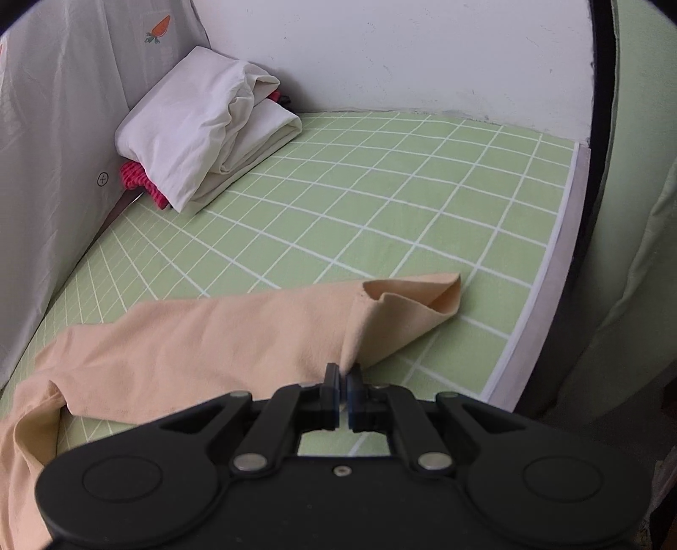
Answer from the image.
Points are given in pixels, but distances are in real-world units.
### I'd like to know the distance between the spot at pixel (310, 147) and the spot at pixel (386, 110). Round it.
It's about 12 centimeters.

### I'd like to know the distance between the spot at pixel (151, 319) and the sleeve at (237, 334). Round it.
It's about 11 centimeters.

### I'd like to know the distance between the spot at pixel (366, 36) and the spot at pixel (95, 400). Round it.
It's about 49 centimeters.

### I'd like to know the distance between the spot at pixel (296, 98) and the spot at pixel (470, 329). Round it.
It's about 47 centimeters.

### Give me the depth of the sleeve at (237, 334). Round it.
Maybe 21 centimeters.

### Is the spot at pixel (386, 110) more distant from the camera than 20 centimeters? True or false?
True.

